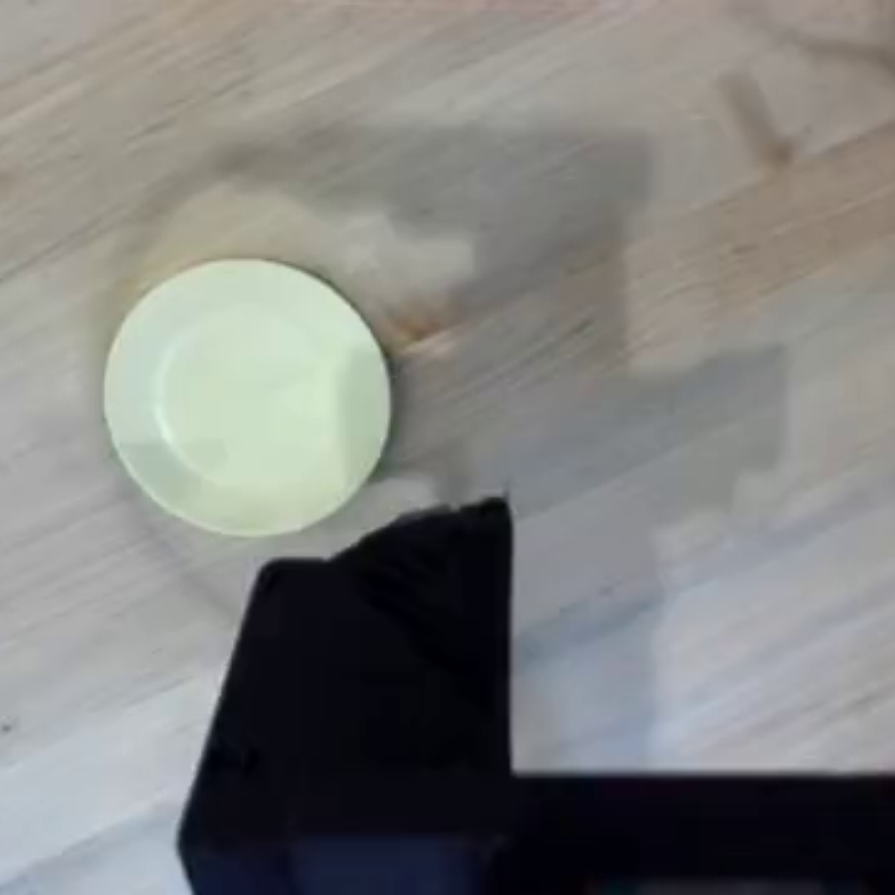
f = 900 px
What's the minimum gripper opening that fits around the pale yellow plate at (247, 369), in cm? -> It measures about 11.5 cm.
